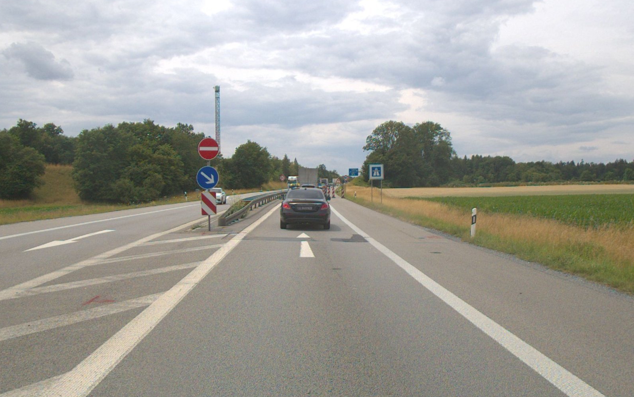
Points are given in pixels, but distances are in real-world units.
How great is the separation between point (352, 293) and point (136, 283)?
3.42m

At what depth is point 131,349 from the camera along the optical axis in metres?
6.02

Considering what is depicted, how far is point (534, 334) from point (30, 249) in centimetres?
1201

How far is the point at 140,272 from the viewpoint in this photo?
1131cm

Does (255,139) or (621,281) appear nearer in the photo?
(621,281)

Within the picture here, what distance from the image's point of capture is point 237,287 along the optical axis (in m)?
9.78

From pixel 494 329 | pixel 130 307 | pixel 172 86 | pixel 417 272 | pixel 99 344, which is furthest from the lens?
pixel 172 86

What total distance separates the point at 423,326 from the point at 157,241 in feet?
38.1

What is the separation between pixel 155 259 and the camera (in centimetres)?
1331

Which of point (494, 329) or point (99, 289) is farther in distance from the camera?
point (99, 289)

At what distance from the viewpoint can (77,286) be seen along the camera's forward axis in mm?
9636

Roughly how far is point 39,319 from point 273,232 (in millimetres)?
14385

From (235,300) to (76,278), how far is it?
3325 mm

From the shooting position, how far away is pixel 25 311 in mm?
7724

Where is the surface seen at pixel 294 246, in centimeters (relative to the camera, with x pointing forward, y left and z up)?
(1699, 59, -120)

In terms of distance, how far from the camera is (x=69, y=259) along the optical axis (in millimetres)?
13026

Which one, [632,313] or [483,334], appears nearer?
[483,334]

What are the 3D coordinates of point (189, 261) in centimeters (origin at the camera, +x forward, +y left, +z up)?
(1314, 262, -122)

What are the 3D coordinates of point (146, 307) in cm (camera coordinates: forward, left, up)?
(808, 215, -130)

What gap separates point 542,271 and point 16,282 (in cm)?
951

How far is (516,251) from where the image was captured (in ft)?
52.3

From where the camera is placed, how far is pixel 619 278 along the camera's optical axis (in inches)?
417

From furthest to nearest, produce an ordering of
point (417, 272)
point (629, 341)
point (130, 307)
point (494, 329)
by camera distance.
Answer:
point (417, 272), point (130, 307), point (494, 329), point (629, 341)
